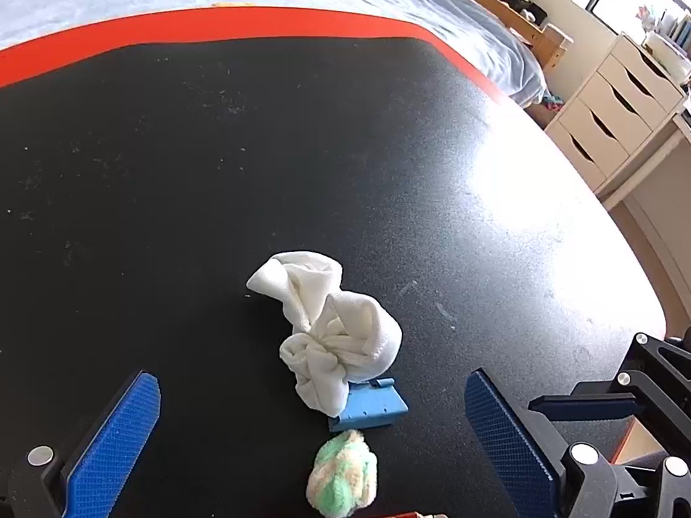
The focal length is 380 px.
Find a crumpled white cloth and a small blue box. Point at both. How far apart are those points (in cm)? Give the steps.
Crumpled white cloth: at (329, 331), depth: about 13.3 cm
Small blue box: at (369, 405), depth: about 14.8 cm
Gap in the image plane: about 3.8 cm
Depth gap = 14.8 - 13.3 = 1.5 cm
Total distance = sqrt(gap in the image plane^2 + depth gap^2) = sqrt(3.8^2 + 1.5^2) = 4.1 cm
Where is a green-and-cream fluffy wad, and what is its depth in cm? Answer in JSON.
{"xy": [342, 475], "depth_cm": 12.6}
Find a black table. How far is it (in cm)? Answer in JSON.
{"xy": [60, 223], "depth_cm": 16.0}
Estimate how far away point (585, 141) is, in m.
1.135
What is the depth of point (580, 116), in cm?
111.4
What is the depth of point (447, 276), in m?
0.210
